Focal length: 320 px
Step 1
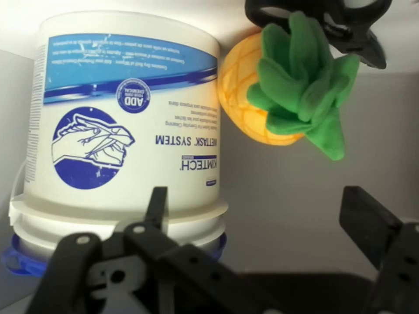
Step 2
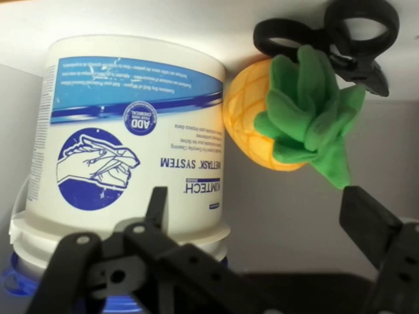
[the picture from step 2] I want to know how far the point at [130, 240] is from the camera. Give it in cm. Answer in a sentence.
The point at [130, 240] has a depth from the camera of 10.7 cm.

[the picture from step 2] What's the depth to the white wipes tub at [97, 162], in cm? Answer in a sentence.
The white wipes tub at [97, 162] is at a depth of 21.2 cm.

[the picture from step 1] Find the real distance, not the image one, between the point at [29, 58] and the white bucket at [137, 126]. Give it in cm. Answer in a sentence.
The estimated distance from the white bucket at [137, 126] to the point at [29, 58] is 23.3 cm.

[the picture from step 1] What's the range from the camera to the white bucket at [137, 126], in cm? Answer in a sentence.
Along the camera's viewing axis, the white bucket at [137, 126] is 21.4 cm out.

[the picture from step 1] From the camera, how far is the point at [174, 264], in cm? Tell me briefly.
The point at [174, 264] sits 8.9 cm from the camera.

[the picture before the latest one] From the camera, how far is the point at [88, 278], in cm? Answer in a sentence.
Along the camera's viewing axis, the point at [88, 278] is 9.5 cm out.

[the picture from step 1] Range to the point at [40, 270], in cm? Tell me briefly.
The point at [40, 270] sits 21.8 cm from the camera.

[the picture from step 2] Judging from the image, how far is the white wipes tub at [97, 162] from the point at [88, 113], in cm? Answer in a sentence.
A string stretched from the white wipes tub at [97, 162] to the point at [88, 113] would measure 3.4 cm.

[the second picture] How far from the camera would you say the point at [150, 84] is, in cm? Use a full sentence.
The distance between the camera and the point at [150, 84] comes out to 21.9 cm.

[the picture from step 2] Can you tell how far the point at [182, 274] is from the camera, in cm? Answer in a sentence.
The image puts the point at [182, 274] at a depth of 8.5 cm.

